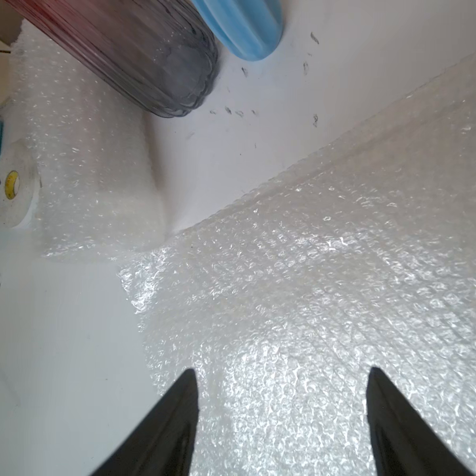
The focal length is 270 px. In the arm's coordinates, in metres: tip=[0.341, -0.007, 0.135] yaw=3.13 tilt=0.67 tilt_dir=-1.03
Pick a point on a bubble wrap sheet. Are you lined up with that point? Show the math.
Bubble wrap sheet: at (98, 210)
Spot straight below the gripper: (337, 319)
Offset right in the picture: about -0.195 m
Offset up in the picture: about 0.081 m
Picture right, in the arm's axes = (cos(yaw), sin(yaw)) = (cos(3.13), sin(3.13)) = (-1.000, 0.012)
Picture up, in the arm's axes = (-sin(yaw), cos(yaw)) = (-0.012, -1.000)
Move = offset right * picture right + offset up * picture up = -0.195 * (-1.000, 0.012) + 0.081 * (-0.012, -1.000) = (0.194, -0.083) m
New position = tip + move = (0.341, -0.007) + (0.194, -0.083) = (0.535, -0.090) m
Length of the move = sqrt(0.194^2 + (-0.083)^2) = 0.211 m
Lined up (within 0.02 m)? 0.211 >= 0.02, so no
